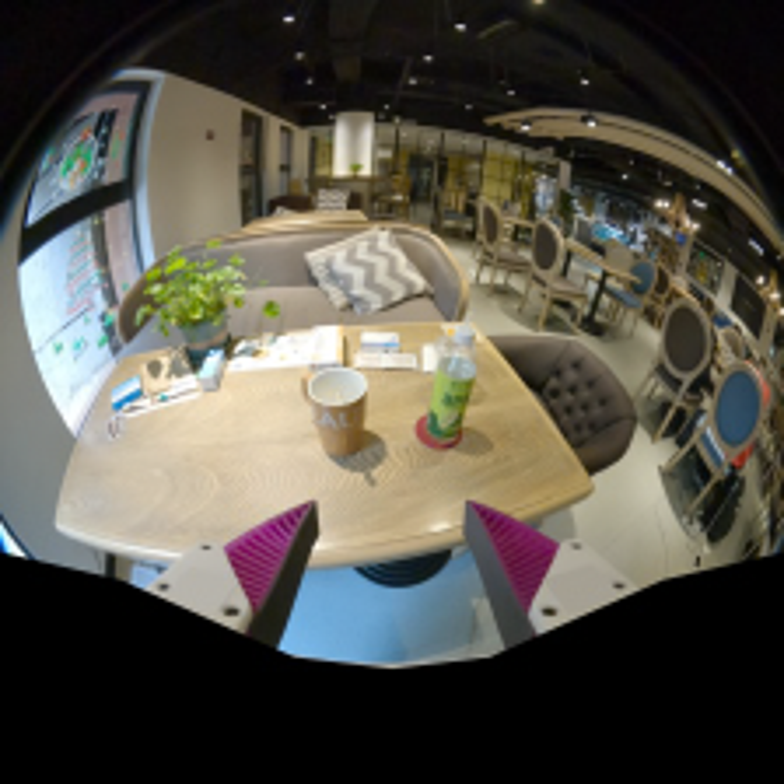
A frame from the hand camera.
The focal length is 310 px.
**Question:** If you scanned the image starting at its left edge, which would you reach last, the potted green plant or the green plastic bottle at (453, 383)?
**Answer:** The green plastic bottle

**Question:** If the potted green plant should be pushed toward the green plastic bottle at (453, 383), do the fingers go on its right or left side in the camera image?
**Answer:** Left

